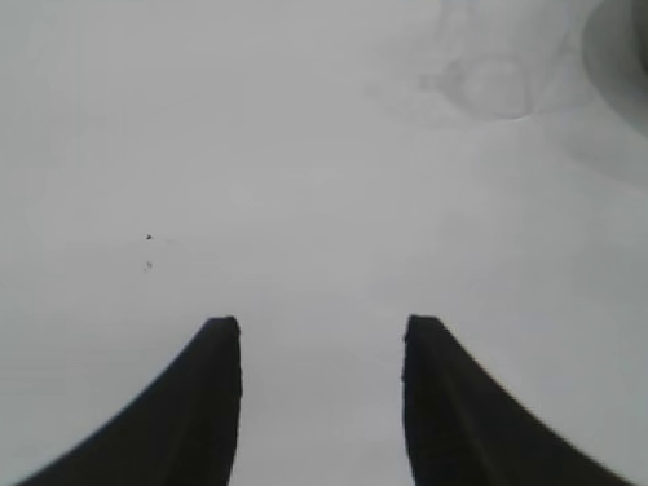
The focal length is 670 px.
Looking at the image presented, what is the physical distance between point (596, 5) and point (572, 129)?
12.9cm

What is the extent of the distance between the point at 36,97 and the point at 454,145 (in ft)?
0.925

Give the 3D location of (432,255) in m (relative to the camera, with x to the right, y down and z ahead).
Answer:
(0.061, 0.007, 0.374)

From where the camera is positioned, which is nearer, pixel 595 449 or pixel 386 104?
pixel 595 449

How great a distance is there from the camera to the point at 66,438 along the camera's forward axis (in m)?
0.331

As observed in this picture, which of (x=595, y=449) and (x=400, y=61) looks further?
(x=400, y=61)

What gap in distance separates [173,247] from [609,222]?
24.8cm

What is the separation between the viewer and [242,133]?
17.08 inches

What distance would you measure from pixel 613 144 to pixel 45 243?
0.345 metres

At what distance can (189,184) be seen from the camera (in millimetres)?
412

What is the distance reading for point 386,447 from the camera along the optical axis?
32.0 centimetres

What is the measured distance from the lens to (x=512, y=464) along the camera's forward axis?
0.076m

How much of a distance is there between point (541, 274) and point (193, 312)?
18.9 centimetres

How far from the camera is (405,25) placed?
0.486 metres

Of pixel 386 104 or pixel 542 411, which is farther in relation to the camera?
pixel 386 104

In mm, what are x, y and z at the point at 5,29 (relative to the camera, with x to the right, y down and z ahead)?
(-236, -159, 492)

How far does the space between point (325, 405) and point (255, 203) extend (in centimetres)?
13.1

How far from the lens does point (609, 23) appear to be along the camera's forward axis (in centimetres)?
47.4

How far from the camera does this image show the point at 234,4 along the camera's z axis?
0.506 meters

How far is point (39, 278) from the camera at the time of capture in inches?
14.86

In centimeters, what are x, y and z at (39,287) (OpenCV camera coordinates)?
(-15.8, 2.5, 37.4)
